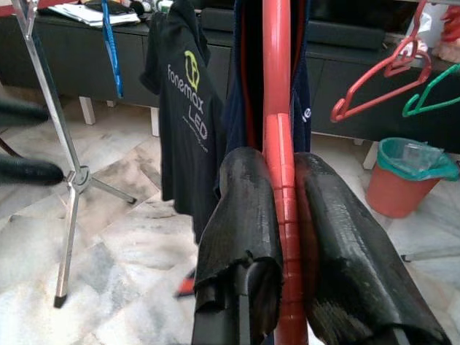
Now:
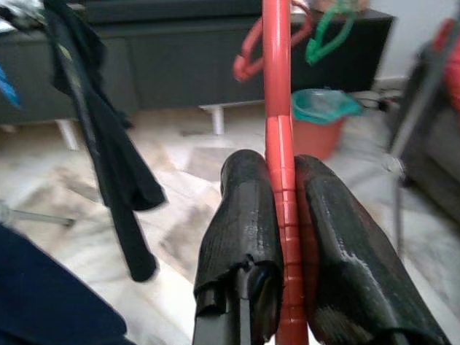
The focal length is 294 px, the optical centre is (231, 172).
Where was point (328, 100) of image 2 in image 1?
[422, 155]
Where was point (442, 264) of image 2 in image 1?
out of view
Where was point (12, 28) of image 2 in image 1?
[139, 20]
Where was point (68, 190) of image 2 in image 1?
[139, 170]
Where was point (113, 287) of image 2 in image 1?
[150, 274]
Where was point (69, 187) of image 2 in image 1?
[141, 169]
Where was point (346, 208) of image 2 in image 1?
on the gripper
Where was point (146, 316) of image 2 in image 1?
[171, 313]
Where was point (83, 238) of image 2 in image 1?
[139, 219]
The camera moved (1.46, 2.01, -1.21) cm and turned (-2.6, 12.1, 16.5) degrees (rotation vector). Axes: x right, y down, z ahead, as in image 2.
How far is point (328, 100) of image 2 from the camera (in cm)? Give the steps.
In image 1: (422, 155)
Lens distortion: small
With the camera's turn undone = (422, 155) rotated by (2.6, -12.1, -16.5) degrees = (332, 104)
Shift in x = 332 - 328 = 4 px, too small to triangulate
Depth by eye ≈ 113.8 cm
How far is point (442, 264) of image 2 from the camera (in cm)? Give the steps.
In image 1: out of view, so can't triangulate
Depth by eye ≈ 91.3 cm
